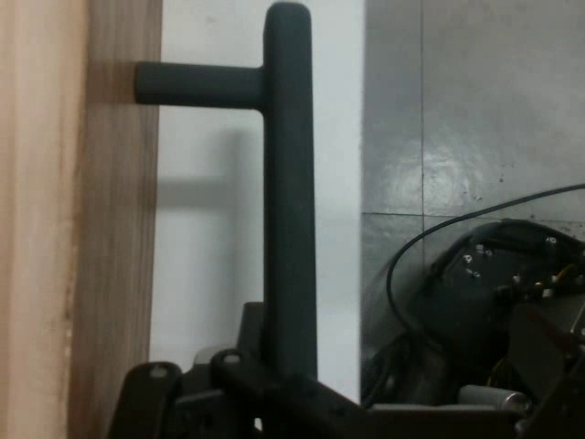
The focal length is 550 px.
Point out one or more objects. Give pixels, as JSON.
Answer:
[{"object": "handle", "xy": [292, 210]}]

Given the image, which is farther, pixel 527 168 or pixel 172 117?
pixel 527 168

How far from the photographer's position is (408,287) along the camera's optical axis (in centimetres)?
85.5

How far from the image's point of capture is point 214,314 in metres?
0.238

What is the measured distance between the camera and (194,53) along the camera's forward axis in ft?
0.838

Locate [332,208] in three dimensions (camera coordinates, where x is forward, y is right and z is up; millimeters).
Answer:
(248, 18, 4)

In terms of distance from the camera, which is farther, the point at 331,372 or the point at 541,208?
the point at 541,208

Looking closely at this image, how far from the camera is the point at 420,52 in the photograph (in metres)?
0.921

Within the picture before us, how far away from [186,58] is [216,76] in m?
0.111

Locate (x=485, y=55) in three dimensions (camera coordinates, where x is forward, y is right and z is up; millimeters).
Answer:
(927, 320, 272)

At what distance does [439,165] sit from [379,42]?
22.9 cm

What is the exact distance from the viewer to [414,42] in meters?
0.925

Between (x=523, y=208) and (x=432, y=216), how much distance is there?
14.6 centimetres

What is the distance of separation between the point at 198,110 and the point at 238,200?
4.5cm

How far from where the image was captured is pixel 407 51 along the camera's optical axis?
0.921m

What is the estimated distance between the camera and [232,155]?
25.1 cm

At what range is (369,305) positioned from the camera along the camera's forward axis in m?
0.851
